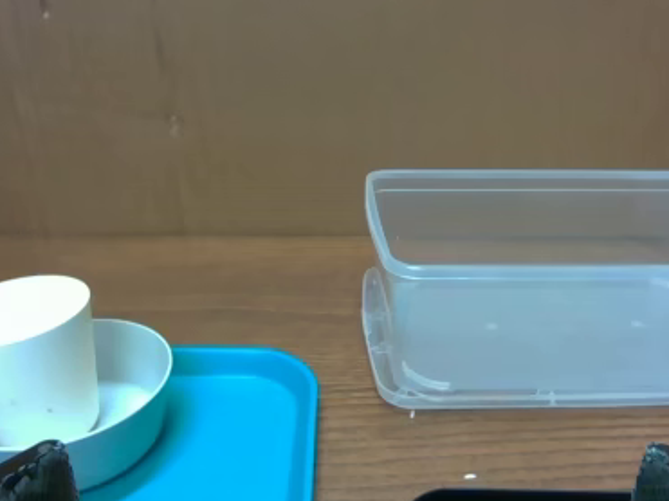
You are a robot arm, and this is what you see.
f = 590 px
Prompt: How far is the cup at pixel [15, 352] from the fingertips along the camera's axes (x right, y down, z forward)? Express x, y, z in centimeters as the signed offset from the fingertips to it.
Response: (-16.6, 1.1, 19.3)

